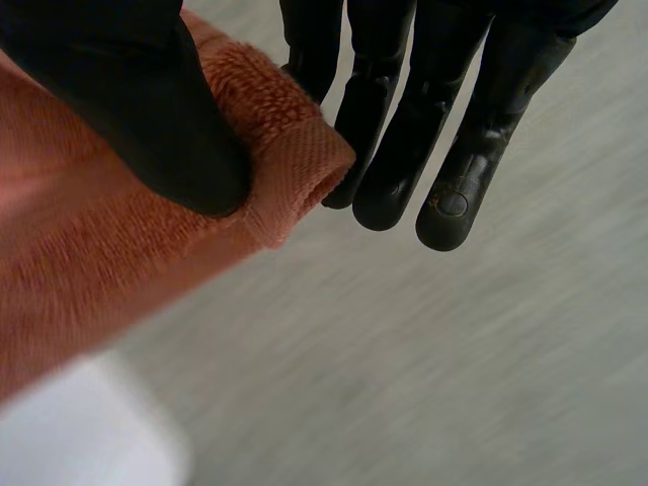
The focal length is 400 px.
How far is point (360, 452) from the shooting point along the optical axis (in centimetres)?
62.0

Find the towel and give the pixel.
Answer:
[112, 262]

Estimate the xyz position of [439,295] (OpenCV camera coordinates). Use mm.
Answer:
(182, 84, 608)

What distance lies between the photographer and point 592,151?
603 mm

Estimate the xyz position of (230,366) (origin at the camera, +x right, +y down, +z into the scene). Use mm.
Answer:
(-135, 189, 596)

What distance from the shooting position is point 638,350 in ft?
2.077

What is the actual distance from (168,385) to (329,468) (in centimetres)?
28.0

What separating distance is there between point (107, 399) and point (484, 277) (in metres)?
0.595

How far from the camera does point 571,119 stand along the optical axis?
0.598 metres

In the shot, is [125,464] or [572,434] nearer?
[125,464]

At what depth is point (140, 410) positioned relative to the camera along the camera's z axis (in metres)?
0.592

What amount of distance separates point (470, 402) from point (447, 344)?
103 mm

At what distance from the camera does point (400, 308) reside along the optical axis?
606 millimetres

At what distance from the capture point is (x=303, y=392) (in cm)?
60.7

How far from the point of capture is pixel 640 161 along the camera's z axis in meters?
0.608

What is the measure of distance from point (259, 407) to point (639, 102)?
739 mm
